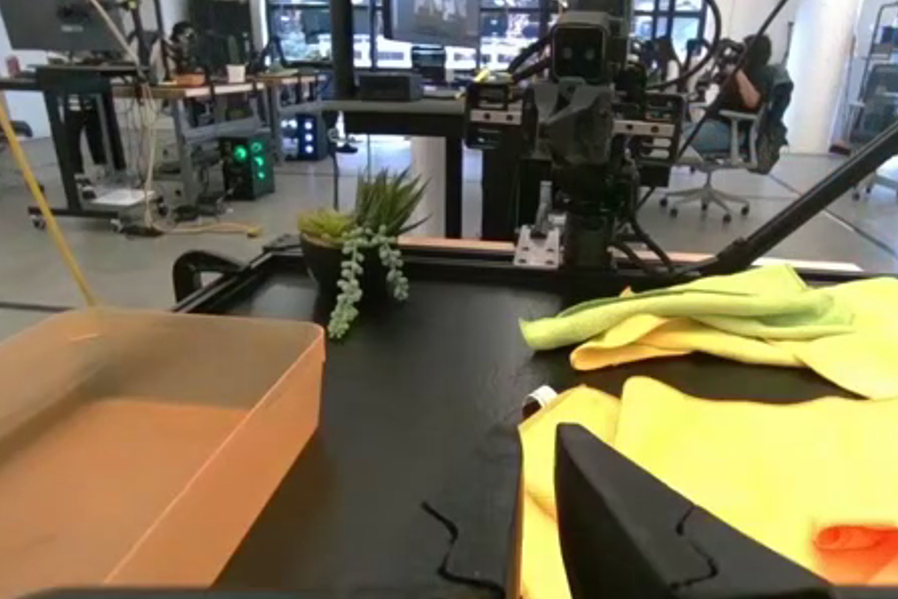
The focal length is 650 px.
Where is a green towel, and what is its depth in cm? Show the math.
Pixel: (758, 304)
Edge pixels: (564, 311), (835, 300)
Span in the image = √((835 - 564)² + (311 - 300)²) = 271 px
Real span ≈ 23.5 cm
Depth = focal length × real span / span in the image = 650 × 23.5 / 271 = 56.4 cm
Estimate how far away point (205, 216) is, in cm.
421.7
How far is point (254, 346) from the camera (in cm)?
43.6
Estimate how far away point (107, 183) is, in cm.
427.1
